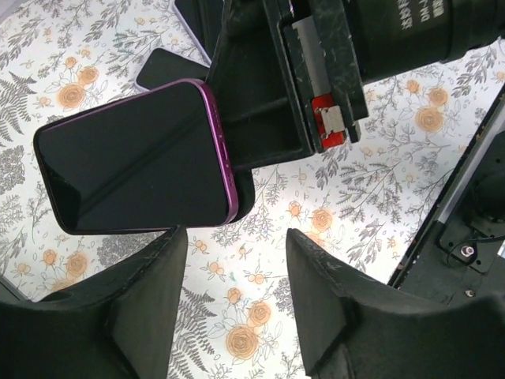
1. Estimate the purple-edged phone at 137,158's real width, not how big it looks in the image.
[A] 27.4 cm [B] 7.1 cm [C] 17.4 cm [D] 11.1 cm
B
